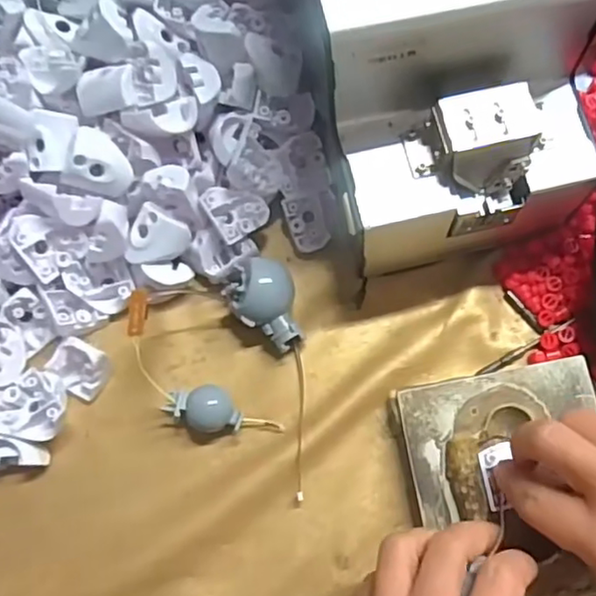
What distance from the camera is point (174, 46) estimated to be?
368mm

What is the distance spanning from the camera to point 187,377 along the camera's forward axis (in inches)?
14.25

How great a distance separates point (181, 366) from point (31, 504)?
0.333ft

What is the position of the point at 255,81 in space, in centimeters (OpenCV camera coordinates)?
(-2.1, -11.8, 35.5)

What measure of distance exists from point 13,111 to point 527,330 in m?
0.294

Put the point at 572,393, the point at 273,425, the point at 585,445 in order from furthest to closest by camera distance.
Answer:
1. the point at 273,425
2. the point at 572,393
3. the point at 585,445

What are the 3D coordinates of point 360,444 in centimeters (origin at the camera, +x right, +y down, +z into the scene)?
(3.5, 8.0, 34.0)

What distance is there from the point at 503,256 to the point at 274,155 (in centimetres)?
14.5

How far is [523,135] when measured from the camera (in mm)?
278

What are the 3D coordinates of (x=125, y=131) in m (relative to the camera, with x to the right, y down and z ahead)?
(-0.088, -0.087, 0.353)

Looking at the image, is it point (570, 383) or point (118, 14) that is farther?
point (118, 14)

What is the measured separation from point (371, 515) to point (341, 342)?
0.095 m

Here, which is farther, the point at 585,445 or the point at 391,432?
the point at 391,432

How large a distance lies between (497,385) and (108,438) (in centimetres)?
21.1

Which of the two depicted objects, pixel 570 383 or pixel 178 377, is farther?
pixel 178 377

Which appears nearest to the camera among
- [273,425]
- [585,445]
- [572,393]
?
[585,445]

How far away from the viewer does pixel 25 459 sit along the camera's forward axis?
34.1 centimetres

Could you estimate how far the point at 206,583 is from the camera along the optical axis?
33.1 centimetres

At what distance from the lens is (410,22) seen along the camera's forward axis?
255mm

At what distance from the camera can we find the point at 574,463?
0.238m

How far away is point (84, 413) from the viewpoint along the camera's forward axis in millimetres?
364

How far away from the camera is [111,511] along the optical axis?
1.136ft

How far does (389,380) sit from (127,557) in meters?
0.163
